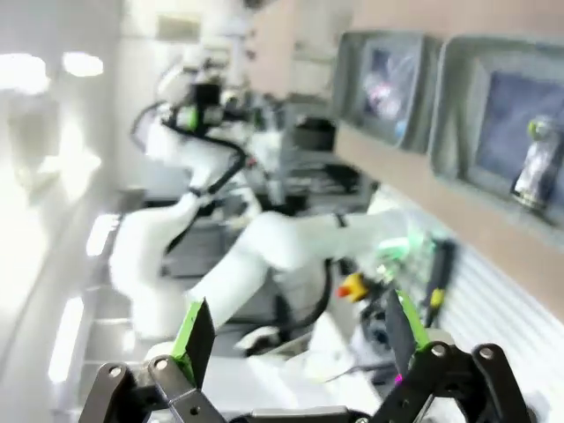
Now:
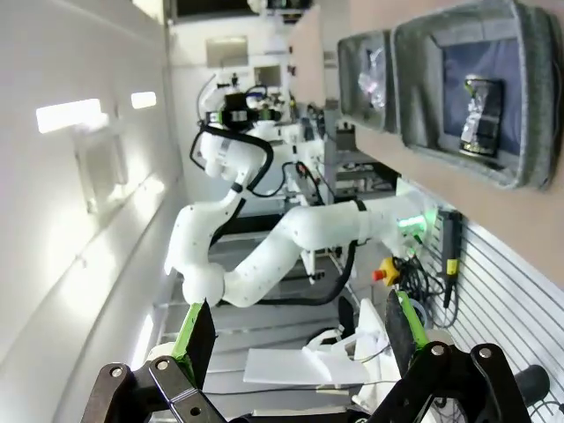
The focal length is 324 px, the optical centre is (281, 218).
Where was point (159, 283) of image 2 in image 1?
[87, 265]
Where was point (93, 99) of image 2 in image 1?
[38, 58]
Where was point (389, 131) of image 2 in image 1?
[405, 150]
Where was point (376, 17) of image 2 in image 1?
[395, 15]
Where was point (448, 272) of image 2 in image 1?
[432, 302]
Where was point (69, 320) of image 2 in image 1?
out of view
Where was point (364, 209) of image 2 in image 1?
[345, 225]
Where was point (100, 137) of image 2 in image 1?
[38, 102]
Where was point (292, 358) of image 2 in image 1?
[243, 376]
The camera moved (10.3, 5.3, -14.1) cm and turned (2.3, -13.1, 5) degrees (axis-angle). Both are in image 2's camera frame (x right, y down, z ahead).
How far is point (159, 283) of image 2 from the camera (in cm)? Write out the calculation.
Same point in image 1: (87, 265)
Lens distortion: too large to triangulate
Depth ≈ 385.8 cm
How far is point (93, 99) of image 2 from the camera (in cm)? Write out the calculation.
Same point in image 1: (38, 58)
Lens distortion: too large to triangulate
Depth ≈ 256.5 cm
